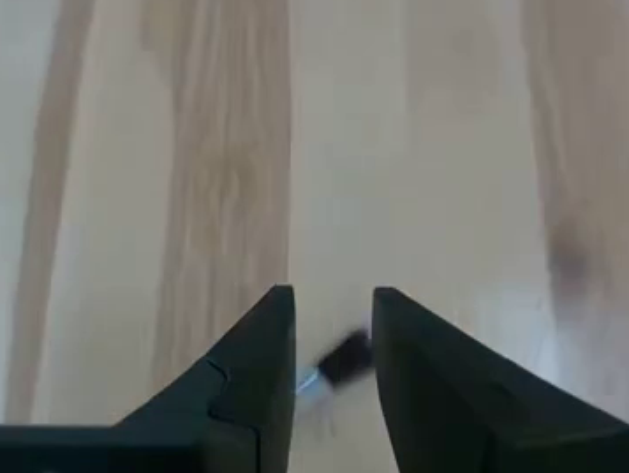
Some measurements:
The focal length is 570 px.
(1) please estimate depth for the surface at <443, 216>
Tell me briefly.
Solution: Approximately 20.0 centimeters.
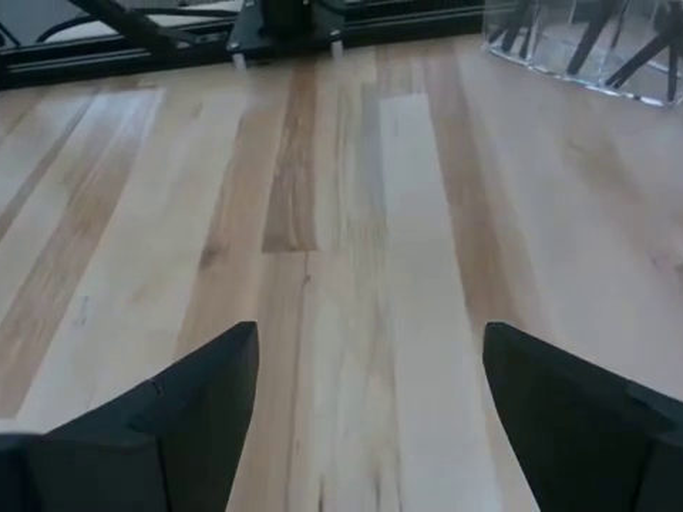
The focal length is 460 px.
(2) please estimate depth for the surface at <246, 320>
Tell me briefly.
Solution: Approximately 28.4 centimeters.
